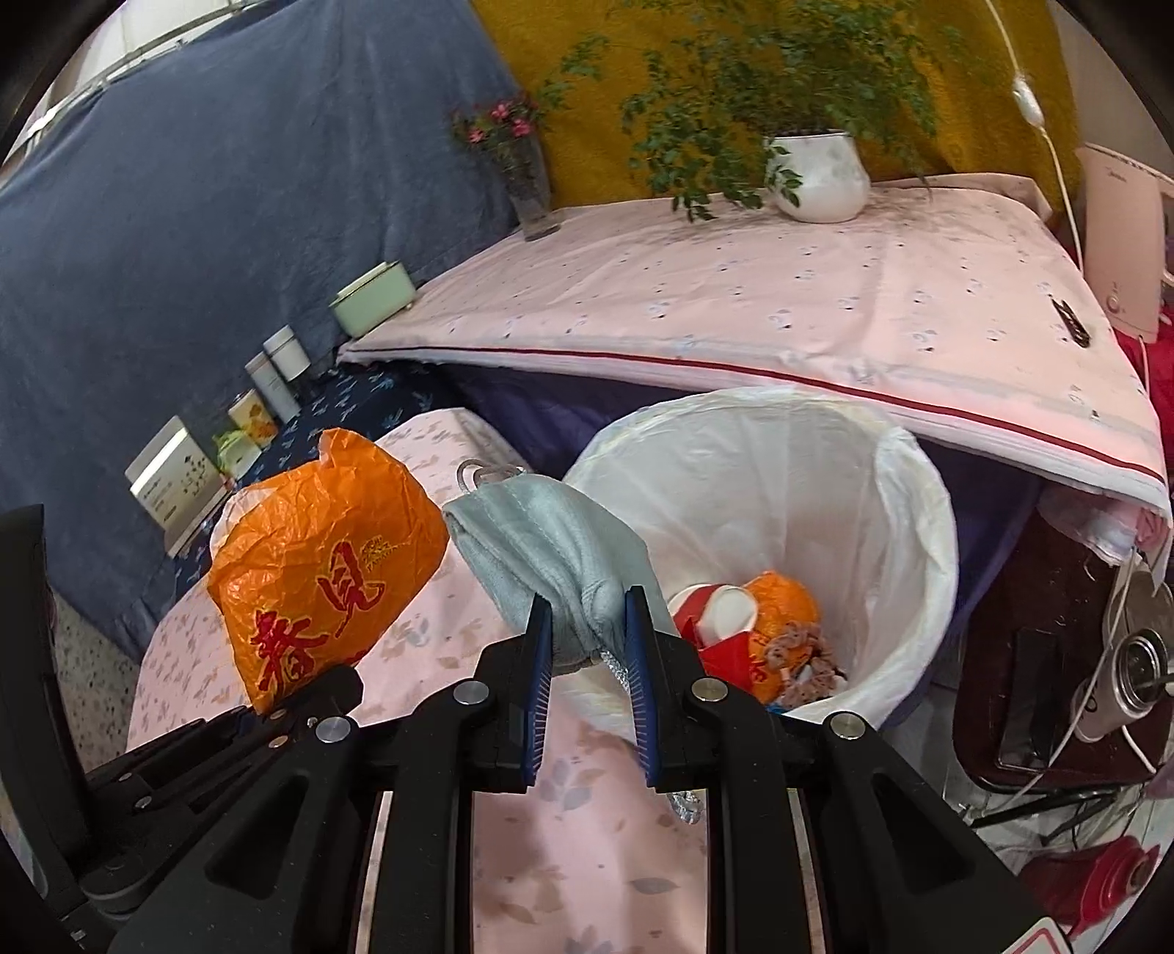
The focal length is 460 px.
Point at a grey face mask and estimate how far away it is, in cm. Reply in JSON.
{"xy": [551, 544], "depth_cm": 13.5}
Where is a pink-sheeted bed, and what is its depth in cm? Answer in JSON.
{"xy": [808, 294], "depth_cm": 35.9}
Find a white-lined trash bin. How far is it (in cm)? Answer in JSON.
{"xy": [910, 514], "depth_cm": 21.2}
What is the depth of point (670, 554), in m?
0.388
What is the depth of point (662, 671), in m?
0.085
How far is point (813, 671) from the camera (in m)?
0.334
